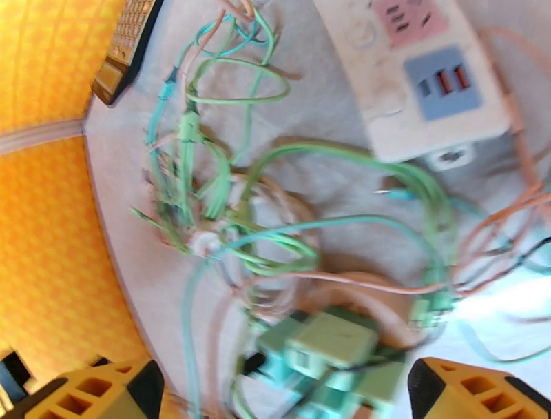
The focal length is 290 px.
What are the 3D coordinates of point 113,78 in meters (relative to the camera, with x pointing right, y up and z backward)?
(-0.252, 0.215, -0.324)

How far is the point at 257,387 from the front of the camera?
0.333 m

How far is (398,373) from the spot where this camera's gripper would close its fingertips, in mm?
91

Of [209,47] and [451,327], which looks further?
[209,47]

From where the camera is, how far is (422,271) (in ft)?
0.571

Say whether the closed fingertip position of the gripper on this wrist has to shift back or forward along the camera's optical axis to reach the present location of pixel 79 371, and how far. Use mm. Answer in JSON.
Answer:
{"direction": "back", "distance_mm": 25}

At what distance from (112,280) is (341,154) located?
0.623 meters

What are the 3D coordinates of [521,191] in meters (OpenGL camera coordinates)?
(0.135, 0.019, -0.120)

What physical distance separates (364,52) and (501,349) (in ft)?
0.690

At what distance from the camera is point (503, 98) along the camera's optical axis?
9.4 cm

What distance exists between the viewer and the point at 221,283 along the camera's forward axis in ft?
1.036

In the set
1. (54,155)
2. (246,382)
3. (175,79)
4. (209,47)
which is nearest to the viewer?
(209,47)

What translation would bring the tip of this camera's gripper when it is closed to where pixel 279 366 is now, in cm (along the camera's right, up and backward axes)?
(-0.5, -4.0, -7.7)

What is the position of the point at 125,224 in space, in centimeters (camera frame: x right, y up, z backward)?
(-29.6, 0.2, -47.9)

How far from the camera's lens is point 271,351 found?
0.167 metres

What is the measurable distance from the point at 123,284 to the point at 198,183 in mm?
449

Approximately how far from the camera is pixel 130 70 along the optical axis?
0.307 meters

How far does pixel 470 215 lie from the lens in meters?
0.146

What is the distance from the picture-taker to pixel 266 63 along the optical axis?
0.675 feet

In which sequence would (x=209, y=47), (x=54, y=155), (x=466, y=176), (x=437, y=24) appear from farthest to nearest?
(x=54, y=155) > (x=209, y=47) > (x=466, y=176) > (x=437, y=24)

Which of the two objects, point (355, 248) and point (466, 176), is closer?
point (466, 176)

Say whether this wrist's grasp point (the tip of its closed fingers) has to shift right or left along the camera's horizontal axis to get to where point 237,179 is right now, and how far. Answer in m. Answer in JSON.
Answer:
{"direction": "left", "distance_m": 0.043}

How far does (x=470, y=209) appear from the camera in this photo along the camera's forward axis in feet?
0.476

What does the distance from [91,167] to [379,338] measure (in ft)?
2.288

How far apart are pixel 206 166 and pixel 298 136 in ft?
0.377

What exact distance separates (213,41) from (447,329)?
1.044 ft
